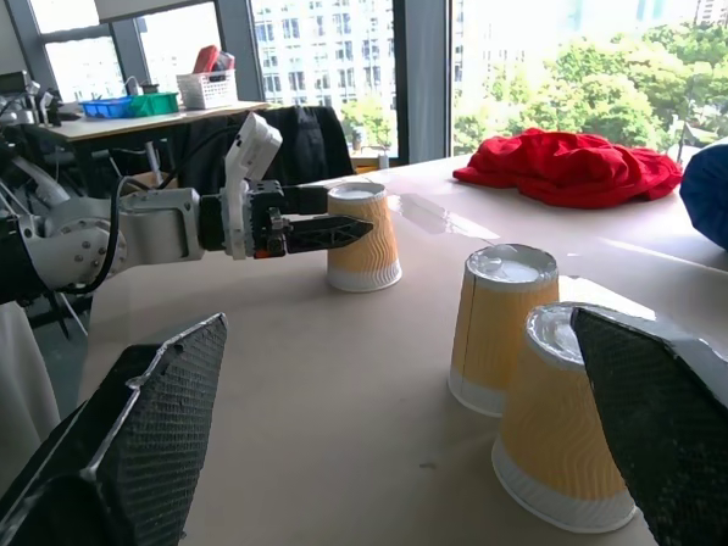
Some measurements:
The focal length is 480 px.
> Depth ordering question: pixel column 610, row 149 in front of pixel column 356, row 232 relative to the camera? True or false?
false
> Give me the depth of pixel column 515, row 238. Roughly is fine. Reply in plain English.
In camera coordinates, pixel column 515, row 238 has a depth of 20 in.
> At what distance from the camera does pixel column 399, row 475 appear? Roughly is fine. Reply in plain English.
Pixel column 399, row 475 has a depth from the camera of 10 in.
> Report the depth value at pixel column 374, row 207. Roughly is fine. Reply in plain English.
The depth at pixel column 374, row 207 is 16 in.
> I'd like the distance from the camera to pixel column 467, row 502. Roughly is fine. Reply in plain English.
Pixel column 467, row 502 lies at roughly 9 in from the camera.
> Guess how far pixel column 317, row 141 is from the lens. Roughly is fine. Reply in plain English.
The camera sees pixel column 317, row 141 at a depth of 47 in.
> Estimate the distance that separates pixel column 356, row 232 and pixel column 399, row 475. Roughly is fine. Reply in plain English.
The distance separating pixel column 356, row 232 and pixel column 399, row 475 is roughly 8 in.
